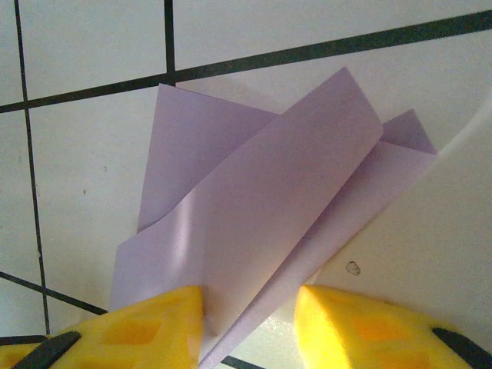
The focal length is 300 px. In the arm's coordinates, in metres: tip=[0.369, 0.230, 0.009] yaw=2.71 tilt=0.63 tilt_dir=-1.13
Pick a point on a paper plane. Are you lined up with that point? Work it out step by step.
Paper plane: pixel (261, 208)
Going straight down, the gripper lands at: (254, 297)
Gap right in the image ≈ 0.004 m
Gap up in the image ≈ 0.028 m
Image right, in the arm's axes = (cos(yaw), sin(yaw)) = (cos(2.71), sin(2.71)) = (-0.908, 0.418)
Image up, in the arm's axes = (-sin(yaw), cos(yaw)) = (-0.418, -0.908)
Move = gap right × image right + gap up × image up = 0.004 × (-0.908, 0.418) + 0.028 × (-0.418, -0.908) = (-0.015, -0.024) m
Goal = tip + move = (0.369, 0.230) + (-0.015, -0.024) = (0.354, 0.206) m
Length of the move = √((-0.015)² + (-0.024)²) = 0.028 m
Lined up (within 0.02 m)? 0.028 ≥ 0.02, so no
